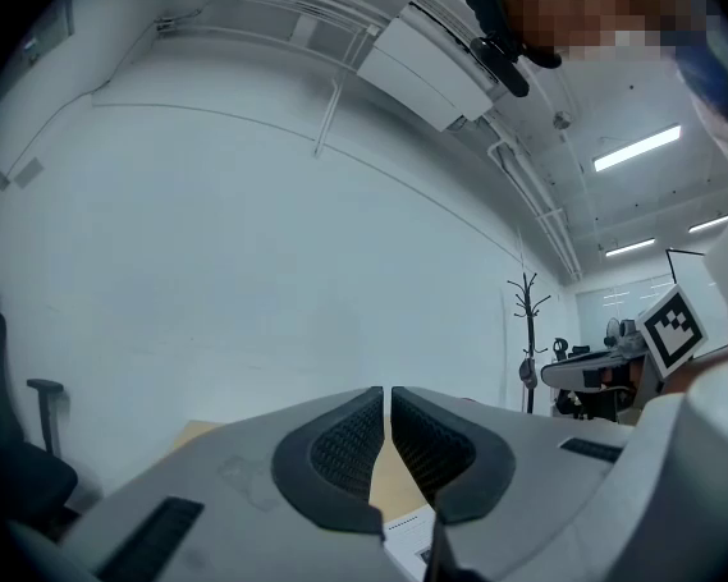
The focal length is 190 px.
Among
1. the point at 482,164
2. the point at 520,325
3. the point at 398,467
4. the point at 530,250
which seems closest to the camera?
the point at 398,467

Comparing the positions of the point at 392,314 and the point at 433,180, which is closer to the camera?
the point at 392,314

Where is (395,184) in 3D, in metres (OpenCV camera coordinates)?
(0.193, -0.674, 1.123)

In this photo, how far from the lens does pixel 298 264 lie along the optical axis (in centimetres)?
76.1

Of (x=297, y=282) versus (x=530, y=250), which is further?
(x=530, y=250)

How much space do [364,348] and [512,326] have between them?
1.595m

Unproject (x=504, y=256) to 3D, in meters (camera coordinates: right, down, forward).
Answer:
(1.475, -0.374, 1.721)

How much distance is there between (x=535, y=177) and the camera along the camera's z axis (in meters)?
1.359

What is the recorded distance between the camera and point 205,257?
600mm

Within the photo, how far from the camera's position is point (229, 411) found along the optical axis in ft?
1.764

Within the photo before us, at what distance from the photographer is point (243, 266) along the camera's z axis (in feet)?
2.172

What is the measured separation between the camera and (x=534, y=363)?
1157 millimetres

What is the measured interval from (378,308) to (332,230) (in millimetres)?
415

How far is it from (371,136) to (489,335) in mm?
1706

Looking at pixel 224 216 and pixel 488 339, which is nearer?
pixel 224 216

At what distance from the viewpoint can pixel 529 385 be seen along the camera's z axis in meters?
1.123

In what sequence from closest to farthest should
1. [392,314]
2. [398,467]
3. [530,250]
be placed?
1. [398,467]
2. [392,314]
3. [530,250]

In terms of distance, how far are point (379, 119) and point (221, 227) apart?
55.07 inches

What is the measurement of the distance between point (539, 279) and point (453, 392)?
2664 mm

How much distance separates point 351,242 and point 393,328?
0.453 m

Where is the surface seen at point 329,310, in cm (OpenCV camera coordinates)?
(-14.1, 7.8, 78.2)

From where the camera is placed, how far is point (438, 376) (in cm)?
97.9

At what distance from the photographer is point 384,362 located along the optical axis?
848mm
